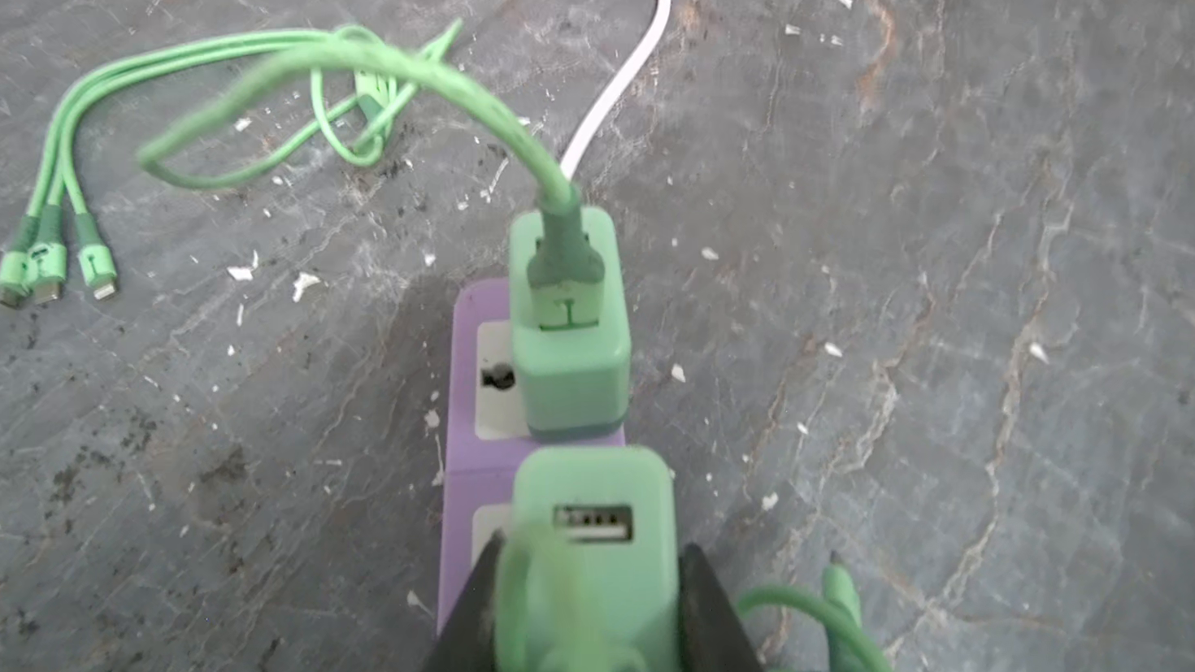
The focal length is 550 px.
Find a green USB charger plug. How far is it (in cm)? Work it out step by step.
Position in the image: (593, 496)
Endpoints: (497, 595), (678, 595)
Size in pixels = 678 - 497 = 181 px
True size ≈ 2.6 cm
Depth = focal length × true size / size in pixels = 550 × 2.6 / 181 = 7.9 cm
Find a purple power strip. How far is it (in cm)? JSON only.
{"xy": [479, 462], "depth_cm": 14.6}
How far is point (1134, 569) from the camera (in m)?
0.169
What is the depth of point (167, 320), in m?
0.195
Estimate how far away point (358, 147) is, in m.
0.236
